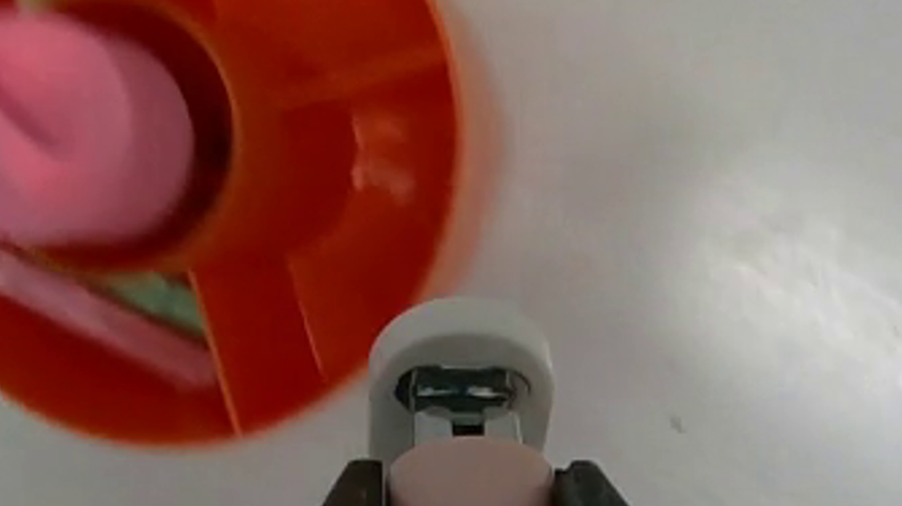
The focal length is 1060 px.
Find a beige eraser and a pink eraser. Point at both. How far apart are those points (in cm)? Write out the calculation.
Beige eraser: pixel (467, 496), depth ≈ 13.2 cm
Pink eraser: pixel (55, 127), depth ≈ 18.4 cm
Difference across the image ≈ 9.2 cm
Depth difference = 18.4 - 13.2 = 5.2 cm
Total distance = √(difference across the image² + depth difference²) = √(9.2² + 5.2²) = 10.6 cm
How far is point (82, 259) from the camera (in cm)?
22.8
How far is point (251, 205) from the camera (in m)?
0.239
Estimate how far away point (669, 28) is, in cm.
31.6
